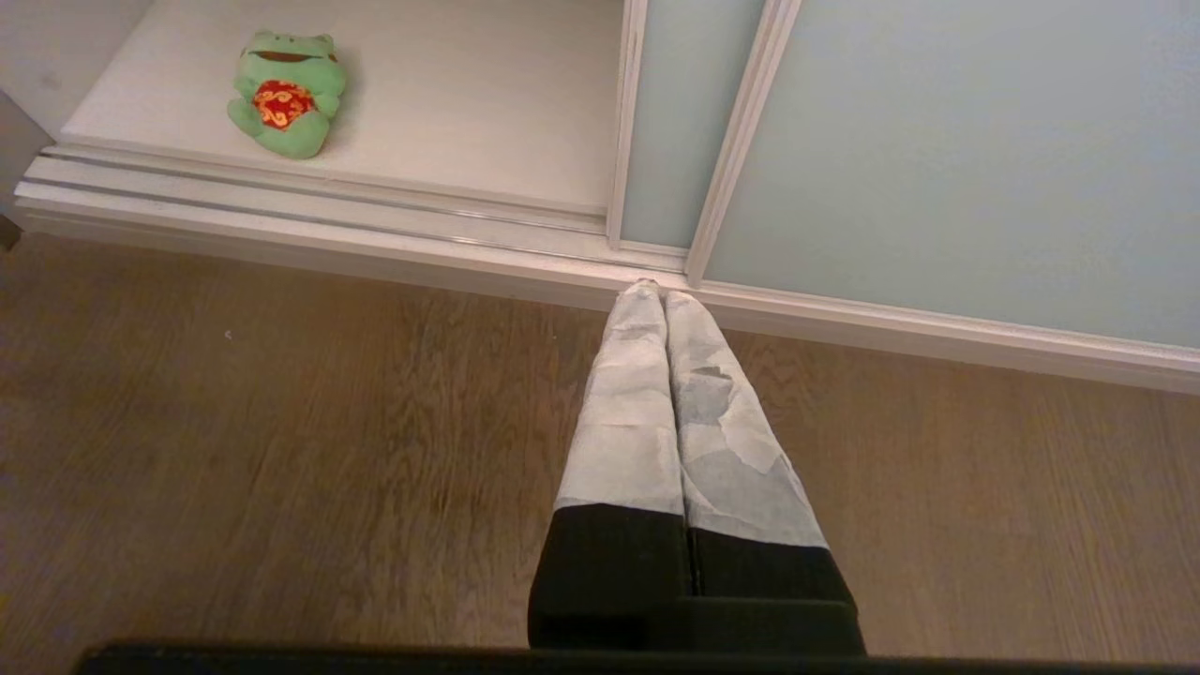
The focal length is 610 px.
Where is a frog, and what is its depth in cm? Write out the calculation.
Location: (285, 92)
Opposite edges: (272, 151), (301, 35)
Span in pixels = √((301 - 272)² + (151 - 35)²) = 120 px
Real span ≈ 15.5 cm
Depth = focal length × real span / span in pixels = 610 × 15.5 / 120 = 78.8 cm
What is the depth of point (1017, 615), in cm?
66.2
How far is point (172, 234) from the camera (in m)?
0.76
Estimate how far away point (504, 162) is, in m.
0.78
